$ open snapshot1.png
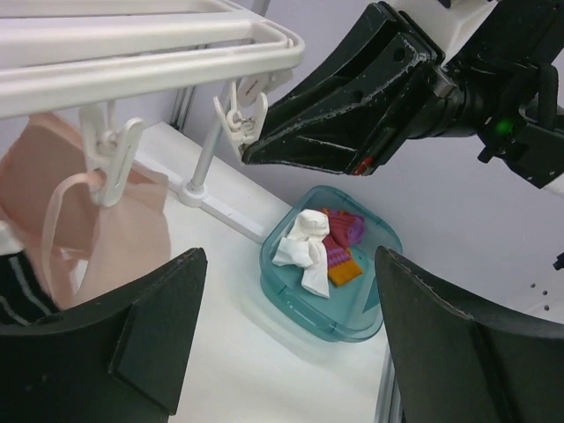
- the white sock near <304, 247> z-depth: 27.8 inches
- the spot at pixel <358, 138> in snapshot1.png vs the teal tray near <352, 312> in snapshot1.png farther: The teal tray near <352, 312> in snapshot1.png
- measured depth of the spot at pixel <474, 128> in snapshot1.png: 11.1 inches
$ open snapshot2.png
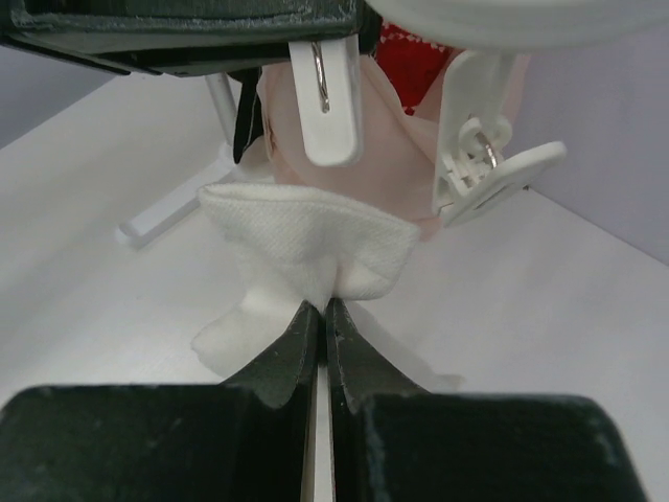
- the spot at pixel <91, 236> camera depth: 20.3 inches
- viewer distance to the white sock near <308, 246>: 5.2 inches
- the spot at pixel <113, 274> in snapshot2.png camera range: 19.2 inches
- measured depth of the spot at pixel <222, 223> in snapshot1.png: 27.8 inches
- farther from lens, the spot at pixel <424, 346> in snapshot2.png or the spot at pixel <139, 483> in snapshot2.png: The spot at pixel <424, 346> in snapshot2.png
